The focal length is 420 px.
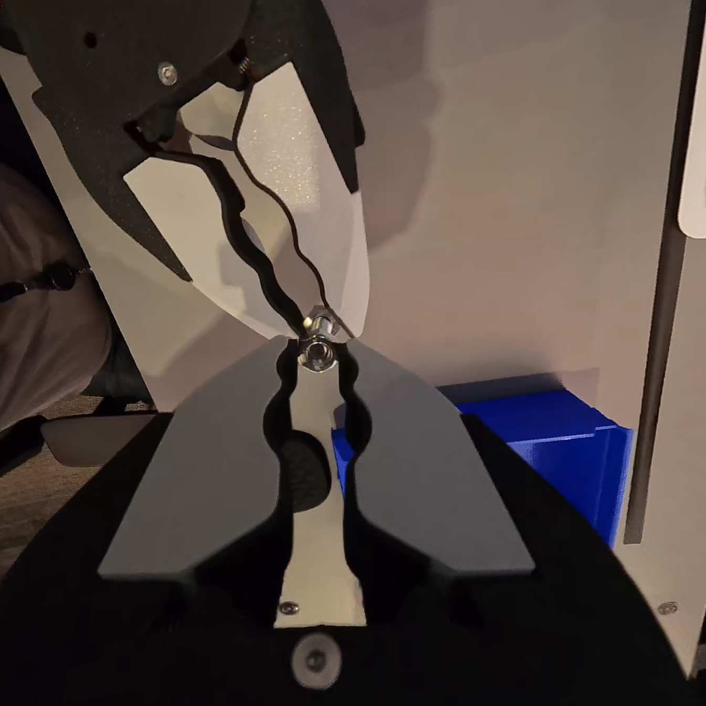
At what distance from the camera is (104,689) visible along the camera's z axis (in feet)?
0.15

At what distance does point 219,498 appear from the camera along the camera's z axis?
73 millimetres

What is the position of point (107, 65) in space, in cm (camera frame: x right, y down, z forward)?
(-7.2, -8.3, 12.1)

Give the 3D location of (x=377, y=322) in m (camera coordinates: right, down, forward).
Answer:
(0.023, -0.032, 0.473)

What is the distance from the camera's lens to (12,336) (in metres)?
0.41

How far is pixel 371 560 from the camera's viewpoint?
71mm

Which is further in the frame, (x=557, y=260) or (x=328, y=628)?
(x=557, y=260)

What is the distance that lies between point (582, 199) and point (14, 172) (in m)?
0.62

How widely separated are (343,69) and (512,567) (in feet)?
0.43

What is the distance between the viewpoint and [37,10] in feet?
0.38

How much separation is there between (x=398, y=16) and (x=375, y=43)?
0.084 feet

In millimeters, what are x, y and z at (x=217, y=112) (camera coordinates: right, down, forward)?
(-48, -83, 147)

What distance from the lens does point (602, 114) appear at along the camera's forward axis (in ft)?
1.32

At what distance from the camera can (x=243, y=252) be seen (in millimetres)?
149

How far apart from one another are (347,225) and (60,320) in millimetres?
469

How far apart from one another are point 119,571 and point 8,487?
6.181 ft

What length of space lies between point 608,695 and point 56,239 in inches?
22.88

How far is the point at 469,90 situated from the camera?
386mm

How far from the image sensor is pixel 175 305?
0.45 metres
